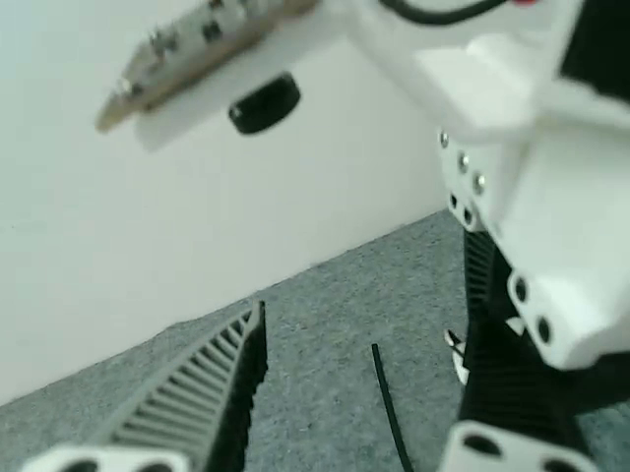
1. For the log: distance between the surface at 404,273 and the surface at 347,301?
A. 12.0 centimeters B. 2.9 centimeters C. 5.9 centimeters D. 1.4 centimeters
C
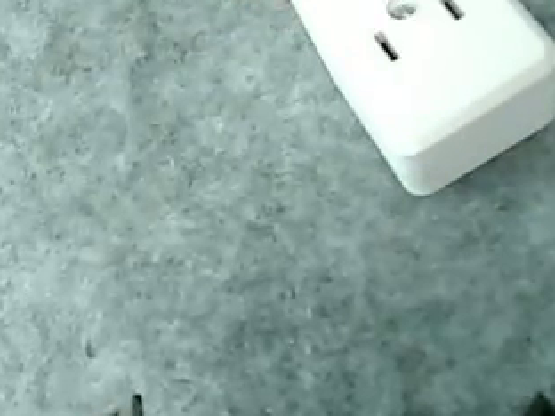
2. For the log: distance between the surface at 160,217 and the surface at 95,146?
2.1 centimeters
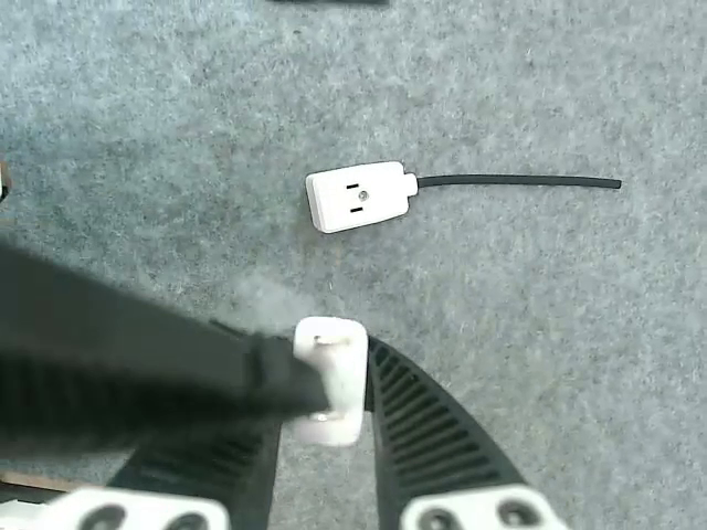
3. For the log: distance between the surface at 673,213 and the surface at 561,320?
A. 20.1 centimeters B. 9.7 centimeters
B
